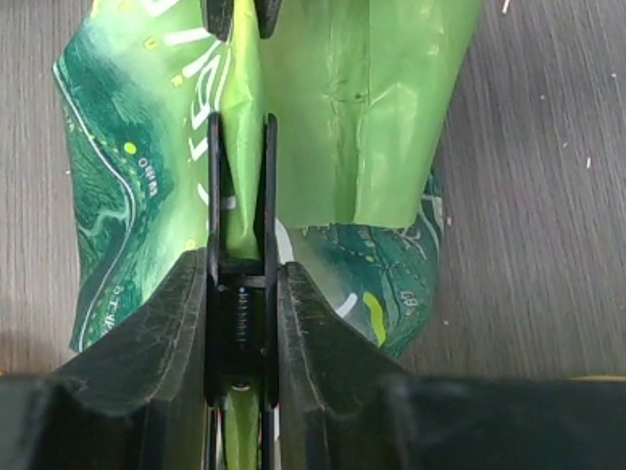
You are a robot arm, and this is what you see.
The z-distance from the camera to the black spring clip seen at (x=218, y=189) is 15 centimetres.
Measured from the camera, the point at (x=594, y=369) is 31 centimetres away.
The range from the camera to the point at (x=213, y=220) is 15 centimetres.
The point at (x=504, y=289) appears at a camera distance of 32 centimetres.
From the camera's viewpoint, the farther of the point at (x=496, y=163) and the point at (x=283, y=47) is the point at (x=496, y=163).
